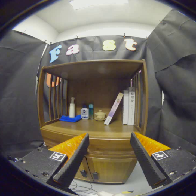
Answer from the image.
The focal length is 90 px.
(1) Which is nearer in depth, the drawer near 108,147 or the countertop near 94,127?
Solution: the drawer
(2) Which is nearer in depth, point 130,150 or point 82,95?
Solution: point 130,150
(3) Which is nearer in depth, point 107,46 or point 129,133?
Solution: point 129,133
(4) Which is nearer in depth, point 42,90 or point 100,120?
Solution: point 42,90
